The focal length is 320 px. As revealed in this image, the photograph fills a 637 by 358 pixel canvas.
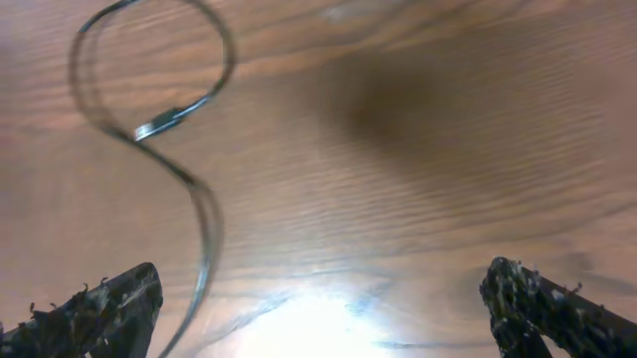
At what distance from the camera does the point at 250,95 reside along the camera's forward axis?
278 mm

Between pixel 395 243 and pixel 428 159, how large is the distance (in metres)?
0.07

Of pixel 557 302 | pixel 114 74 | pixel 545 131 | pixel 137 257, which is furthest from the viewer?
pixel 114 74

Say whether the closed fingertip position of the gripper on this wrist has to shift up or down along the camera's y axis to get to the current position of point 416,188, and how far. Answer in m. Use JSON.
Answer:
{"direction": "up", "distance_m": 0.026}

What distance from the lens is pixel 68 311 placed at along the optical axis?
6.6cm

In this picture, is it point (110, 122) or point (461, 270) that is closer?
point (461, 270)

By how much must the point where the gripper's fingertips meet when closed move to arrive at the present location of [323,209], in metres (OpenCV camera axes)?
(0.007, -0.009, 0.164)

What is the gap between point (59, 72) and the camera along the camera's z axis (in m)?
0.31

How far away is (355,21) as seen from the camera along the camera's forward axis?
0.27 m

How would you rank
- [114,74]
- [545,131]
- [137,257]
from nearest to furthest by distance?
[545,131] < [137,257] < [114,74]

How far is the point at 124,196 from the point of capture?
288mm

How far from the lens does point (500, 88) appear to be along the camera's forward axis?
246 mm

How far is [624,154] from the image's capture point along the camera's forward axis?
0.23 meters

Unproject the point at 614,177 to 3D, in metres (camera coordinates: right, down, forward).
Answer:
(0.213, 0.000, 0.228)

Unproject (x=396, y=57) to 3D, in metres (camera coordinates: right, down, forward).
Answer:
(0.066, -0.098, 0.261)

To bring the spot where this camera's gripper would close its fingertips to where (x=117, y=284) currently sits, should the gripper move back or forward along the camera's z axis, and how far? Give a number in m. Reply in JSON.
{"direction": "back", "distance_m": 0.017}

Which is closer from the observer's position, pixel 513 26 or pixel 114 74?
pixel 513 26

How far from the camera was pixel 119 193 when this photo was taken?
0.949 ft

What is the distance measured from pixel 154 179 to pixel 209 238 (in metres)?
0.07

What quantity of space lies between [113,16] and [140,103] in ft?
0.31

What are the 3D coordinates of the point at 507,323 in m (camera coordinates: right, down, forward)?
(0.051, 0.039, 0.085)

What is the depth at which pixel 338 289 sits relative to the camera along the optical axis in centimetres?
25.1

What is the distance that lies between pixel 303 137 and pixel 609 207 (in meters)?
0.23

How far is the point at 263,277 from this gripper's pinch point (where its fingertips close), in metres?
0.18

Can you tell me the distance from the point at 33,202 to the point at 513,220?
41.8cm

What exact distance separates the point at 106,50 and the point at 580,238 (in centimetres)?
42.9

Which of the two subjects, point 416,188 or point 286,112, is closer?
point 416,188
